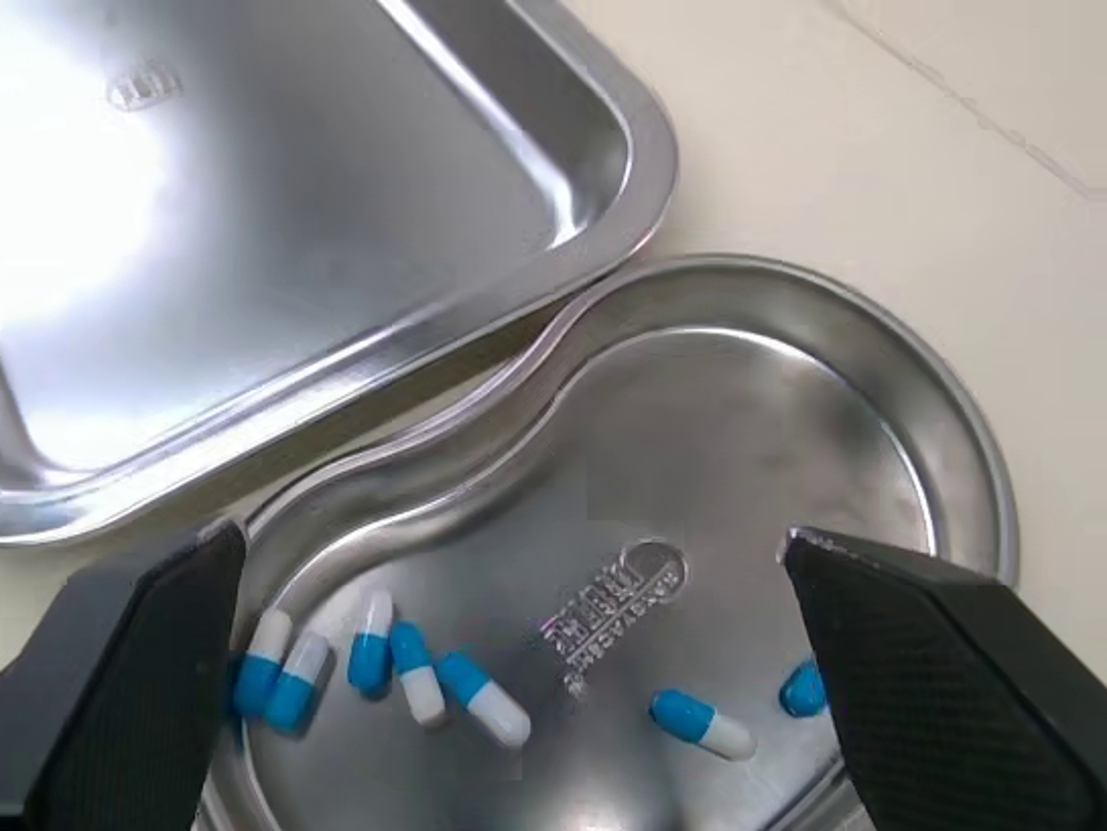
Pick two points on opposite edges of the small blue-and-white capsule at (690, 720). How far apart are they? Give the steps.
True span ≈ 2.2 cm
Edge pixels: (652, 701), (754, 752)
Span in pixels = sqrt((754 - 652)^2 + (752 - 701)^2) = 114 px
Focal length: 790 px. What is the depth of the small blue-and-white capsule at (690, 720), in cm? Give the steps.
Depth = focal length * true span / span in pixels = 790 * 2.2 / 114 = 15.2 cm
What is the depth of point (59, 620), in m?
0.067
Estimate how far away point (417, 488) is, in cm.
17.9
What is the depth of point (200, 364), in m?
0.204
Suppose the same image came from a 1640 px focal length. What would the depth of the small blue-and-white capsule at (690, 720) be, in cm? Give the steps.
Depth = focal length * true span / span in pixels = 1640 * 2.2 / 114 = 31.6 cm
